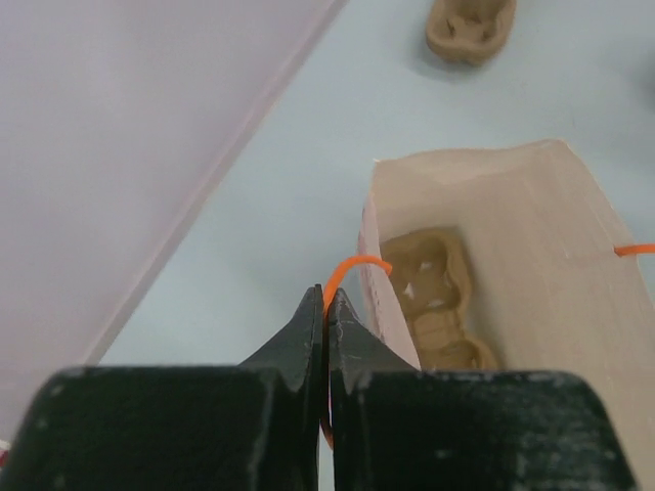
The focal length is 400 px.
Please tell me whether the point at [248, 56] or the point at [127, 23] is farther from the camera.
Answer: point at [248, 56]
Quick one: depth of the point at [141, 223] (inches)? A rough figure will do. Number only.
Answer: 23
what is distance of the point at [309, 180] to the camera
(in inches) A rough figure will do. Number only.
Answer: 23
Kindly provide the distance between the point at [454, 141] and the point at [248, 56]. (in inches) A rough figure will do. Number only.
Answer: 13
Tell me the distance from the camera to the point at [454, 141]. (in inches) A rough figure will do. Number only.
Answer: 21
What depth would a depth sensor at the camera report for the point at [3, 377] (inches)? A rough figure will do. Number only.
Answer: 21
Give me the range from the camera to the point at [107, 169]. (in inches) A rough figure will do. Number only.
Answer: 20
